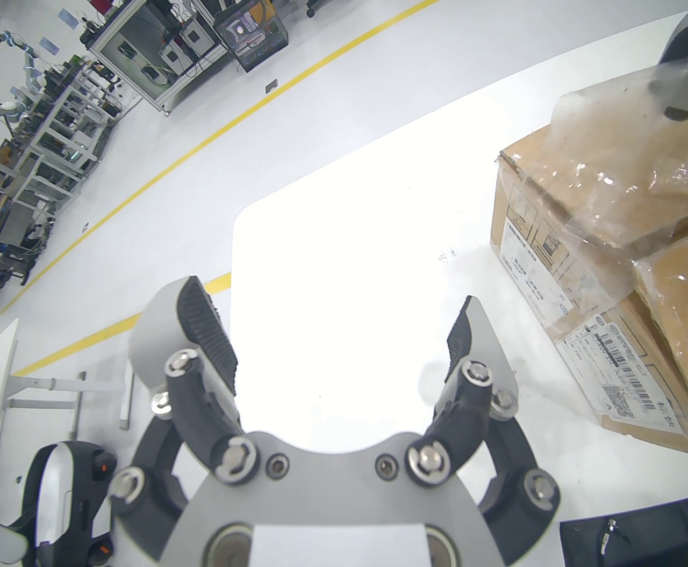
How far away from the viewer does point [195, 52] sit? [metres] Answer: 2.299
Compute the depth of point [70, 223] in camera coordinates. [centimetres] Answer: 302.0
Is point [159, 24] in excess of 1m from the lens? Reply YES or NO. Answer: YES
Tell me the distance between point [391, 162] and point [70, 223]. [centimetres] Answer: 431.8
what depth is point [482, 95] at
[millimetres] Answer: 415
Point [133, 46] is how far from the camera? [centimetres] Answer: 221.2
